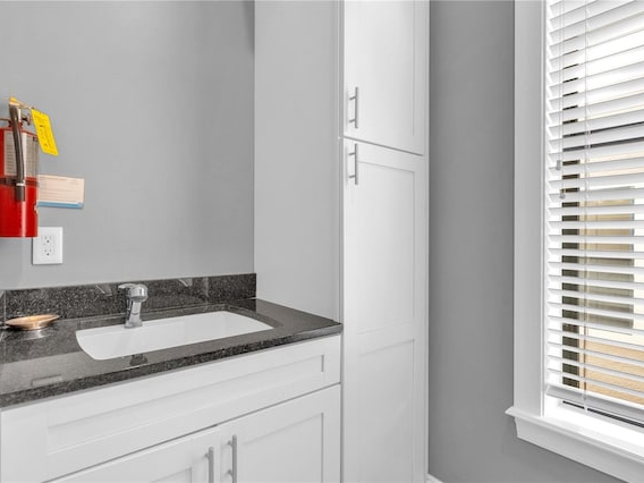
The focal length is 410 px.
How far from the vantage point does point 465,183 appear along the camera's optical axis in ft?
5.25

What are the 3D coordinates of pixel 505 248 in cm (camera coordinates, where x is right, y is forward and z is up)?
(67, 148, -3)

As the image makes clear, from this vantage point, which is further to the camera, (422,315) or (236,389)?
(422,315)

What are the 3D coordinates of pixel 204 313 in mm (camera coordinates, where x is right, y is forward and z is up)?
(-414, 1443, -254)

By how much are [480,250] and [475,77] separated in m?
0.67

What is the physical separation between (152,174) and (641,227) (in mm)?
1559

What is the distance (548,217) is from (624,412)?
62cm

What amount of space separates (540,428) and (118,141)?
5.62 ft

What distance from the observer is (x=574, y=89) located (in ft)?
4.18

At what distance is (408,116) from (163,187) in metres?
0.96

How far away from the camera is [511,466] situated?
4.77ft

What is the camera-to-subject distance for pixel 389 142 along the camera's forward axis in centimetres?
146

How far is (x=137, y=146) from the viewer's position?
144 centimetres

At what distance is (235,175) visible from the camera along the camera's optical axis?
1658 millimetres

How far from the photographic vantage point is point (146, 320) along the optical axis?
134cm

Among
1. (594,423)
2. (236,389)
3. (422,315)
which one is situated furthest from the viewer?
(422,315)

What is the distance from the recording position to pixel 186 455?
0.96 metres

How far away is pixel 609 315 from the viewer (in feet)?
3.94

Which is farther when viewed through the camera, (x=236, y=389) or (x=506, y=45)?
(x=506, y=45)

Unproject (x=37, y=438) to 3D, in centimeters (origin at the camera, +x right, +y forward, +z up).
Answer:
(-53, 77, -37)

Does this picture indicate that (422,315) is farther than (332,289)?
Yes

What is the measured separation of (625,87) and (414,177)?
700 millimetres

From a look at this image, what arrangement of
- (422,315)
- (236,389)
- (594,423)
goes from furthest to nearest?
(422,315)
(594,423)
(236,389)
